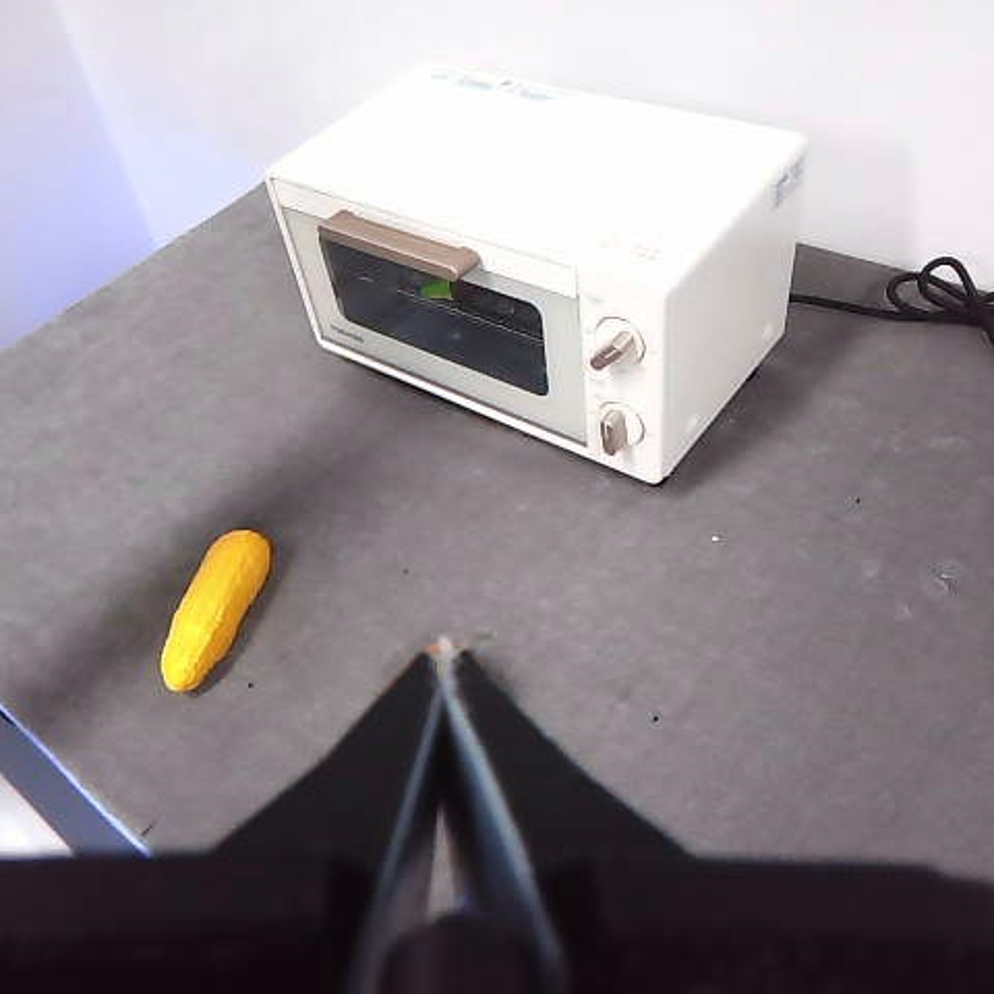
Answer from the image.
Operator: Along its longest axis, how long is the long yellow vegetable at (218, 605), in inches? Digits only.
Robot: 5.2
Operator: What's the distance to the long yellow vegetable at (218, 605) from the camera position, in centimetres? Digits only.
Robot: 66.3
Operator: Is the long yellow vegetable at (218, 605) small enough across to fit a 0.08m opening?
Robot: Yes.
